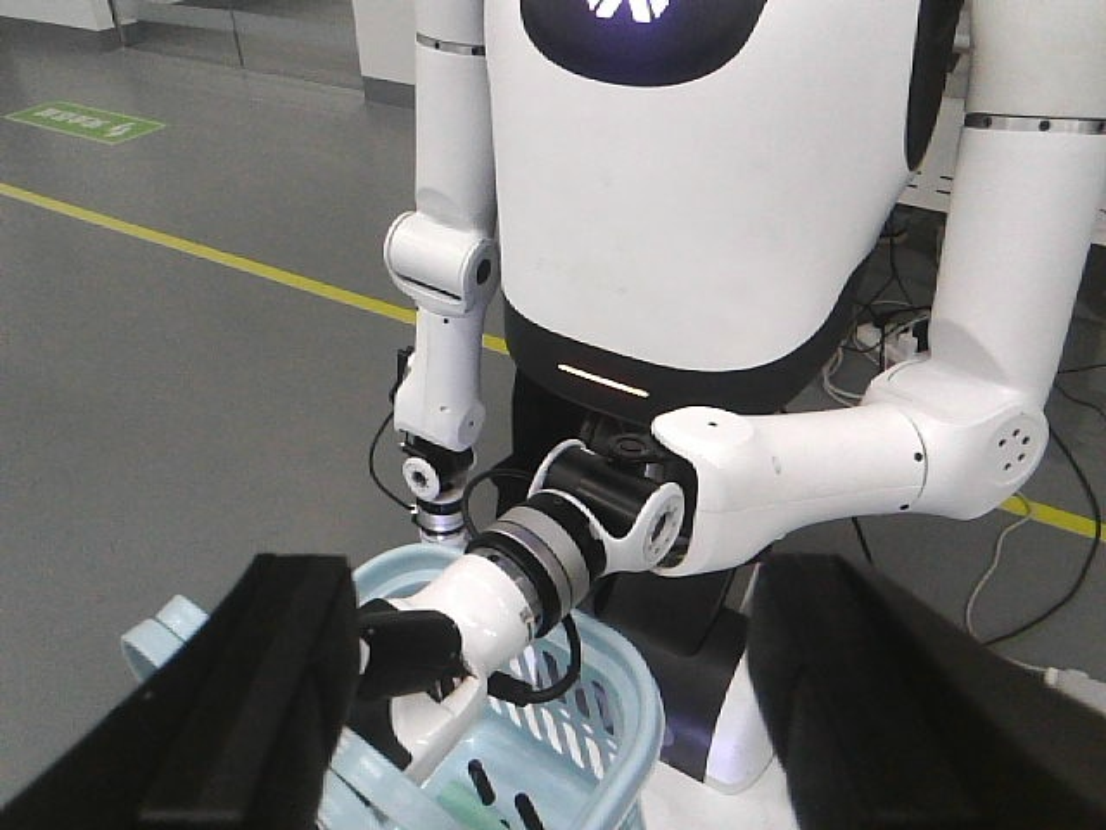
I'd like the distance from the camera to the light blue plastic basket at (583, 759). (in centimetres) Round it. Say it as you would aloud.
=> fifty-seven centimetres
